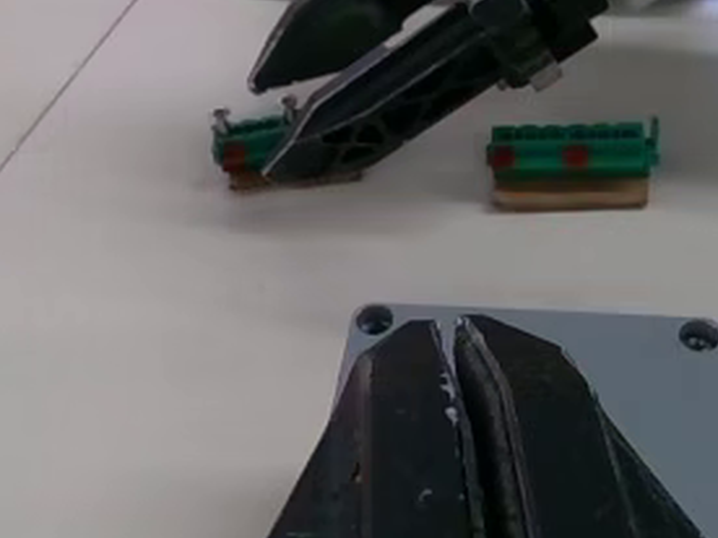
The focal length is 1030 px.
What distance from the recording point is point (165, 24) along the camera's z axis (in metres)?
0.393

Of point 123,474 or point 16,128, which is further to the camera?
point 16,128

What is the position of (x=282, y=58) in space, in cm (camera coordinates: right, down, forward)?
(-2.3, -6.4, 30.9)

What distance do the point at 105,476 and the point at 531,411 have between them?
0.662 feet

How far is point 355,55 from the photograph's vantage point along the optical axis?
11.91 inches

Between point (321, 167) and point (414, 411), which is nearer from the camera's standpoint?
point (414, 411)

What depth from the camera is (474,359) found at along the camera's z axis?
3.27 inches

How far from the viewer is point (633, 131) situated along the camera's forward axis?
0.946 ft

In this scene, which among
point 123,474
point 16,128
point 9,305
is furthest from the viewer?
point 16,128

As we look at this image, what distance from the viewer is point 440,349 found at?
82 mm

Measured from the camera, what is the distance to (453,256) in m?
0.289

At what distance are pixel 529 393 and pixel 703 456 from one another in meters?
0.099

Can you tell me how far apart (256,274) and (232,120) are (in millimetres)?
72

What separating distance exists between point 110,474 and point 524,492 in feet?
0.677

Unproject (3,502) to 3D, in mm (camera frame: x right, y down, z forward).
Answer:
(-89, 59, 256)

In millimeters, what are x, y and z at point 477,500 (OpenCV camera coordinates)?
(8, 16, 69)

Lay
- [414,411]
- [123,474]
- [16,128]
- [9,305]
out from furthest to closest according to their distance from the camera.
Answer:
[16,128], [9,305], [123,474], [414,411]

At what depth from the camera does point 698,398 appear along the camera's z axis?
17.0 cm

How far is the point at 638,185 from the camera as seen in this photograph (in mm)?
290

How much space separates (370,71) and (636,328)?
13.2cm

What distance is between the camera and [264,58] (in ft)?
1.024

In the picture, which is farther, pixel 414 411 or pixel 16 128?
pixel 16 128
